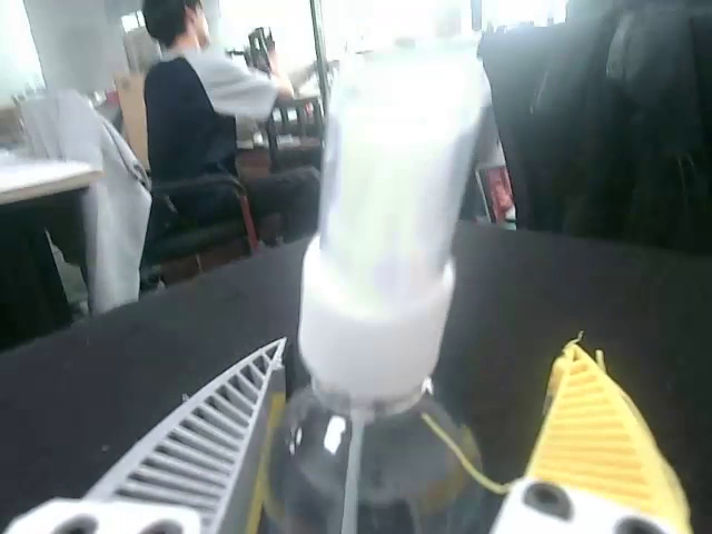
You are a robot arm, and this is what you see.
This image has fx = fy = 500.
### Need depth of the spot at pixel (362,27) from the camera. [meters]
around 2.32 m

### Tell me the distance from the camera to the spot at pixel (279,111). [meters]
around 1.72 m

### Where along the depth axis is the spot at pixel (658,121), counting from the camera (meters)?
around 0.46 m

### Is the spot at pixel (589,181) further back in the scene than the spot at pixel (517,461)? Reply YES or NO.
YES

### How far away does the spot at pixel (29,73) sit from the point where this was shot (meters)?
around 2.51 m

### What is the depth value of the spot at pixel (255,218) (meters)?
around 1.53 m

### Report the point-to-point distance between the spot at pixel (279,111) and the spot at pixel (255,218). [meters]
around 0.43 m

